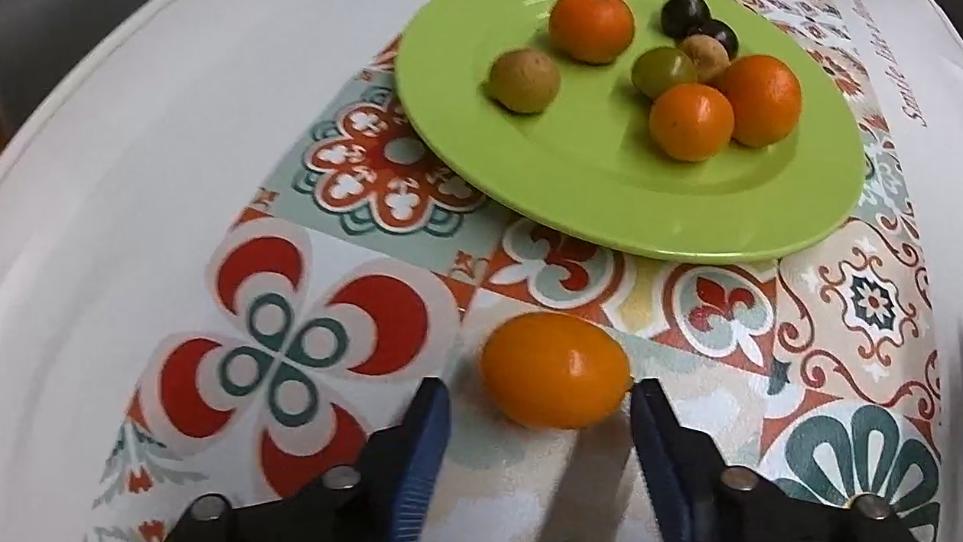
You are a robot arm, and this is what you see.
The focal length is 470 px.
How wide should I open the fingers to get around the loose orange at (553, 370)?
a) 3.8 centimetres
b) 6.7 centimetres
a
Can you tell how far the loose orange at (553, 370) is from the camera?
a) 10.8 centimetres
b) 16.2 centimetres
a
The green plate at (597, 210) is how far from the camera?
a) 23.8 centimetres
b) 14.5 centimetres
b
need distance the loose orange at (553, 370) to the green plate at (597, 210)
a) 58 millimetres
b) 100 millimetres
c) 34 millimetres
a
